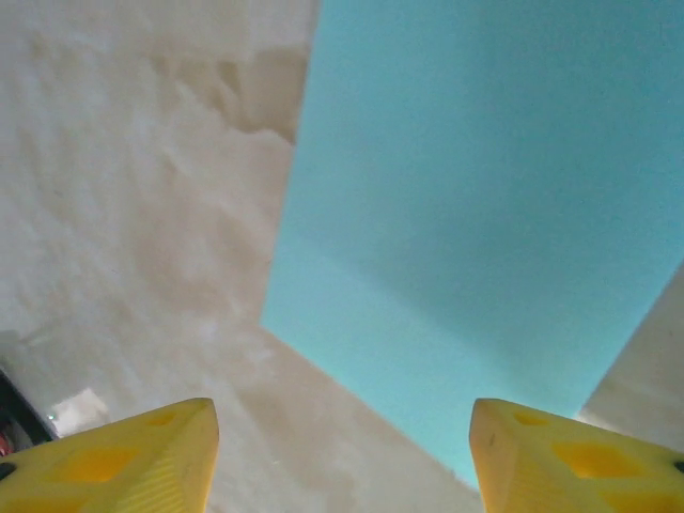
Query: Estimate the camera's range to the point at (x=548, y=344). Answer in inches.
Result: 3.9 inches.
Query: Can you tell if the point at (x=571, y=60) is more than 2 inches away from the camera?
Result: Yes.
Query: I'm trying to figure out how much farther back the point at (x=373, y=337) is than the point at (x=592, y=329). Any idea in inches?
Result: 1.3 inches.
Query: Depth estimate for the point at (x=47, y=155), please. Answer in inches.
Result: 8.6 inches.
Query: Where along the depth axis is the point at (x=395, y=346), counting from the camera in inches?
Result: 4.9 inches.
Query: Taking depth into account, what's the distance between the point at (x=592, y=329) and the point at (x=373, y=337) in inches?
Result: 2.3 inches.
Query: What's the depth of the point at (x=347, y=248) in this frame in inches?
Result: 4.9 inches.
